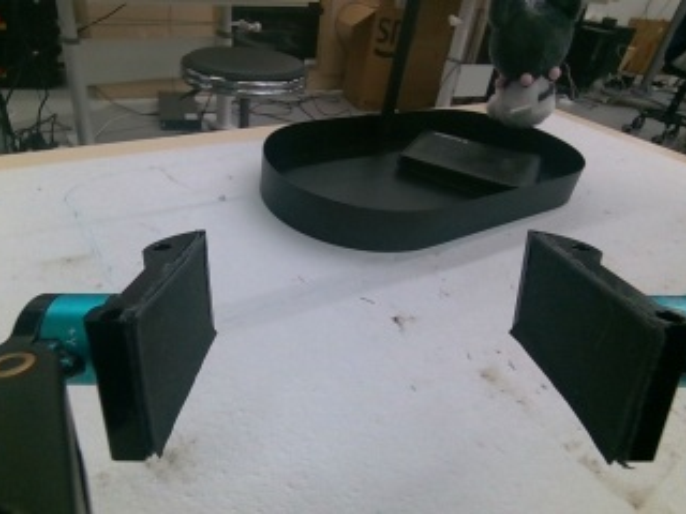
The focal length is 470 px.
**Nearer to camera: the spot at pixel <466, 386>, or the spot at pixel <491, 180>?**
The spot at pixel <466, 386>.

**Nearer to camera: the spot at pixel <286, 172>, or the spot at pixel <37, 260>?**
The spot at pixel <37, 260>.

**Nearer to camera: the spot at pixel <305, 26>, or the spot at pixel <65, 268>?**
The spot at pixel <65, 268>.

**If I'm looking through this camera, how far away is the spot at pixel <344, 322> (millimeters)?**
240 millimeters.

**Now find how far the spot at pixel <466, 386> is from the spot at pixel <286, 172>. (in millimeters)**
230 millimeters.

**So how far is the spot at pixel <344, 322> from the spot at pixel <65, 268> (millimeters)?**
151 millimeters.

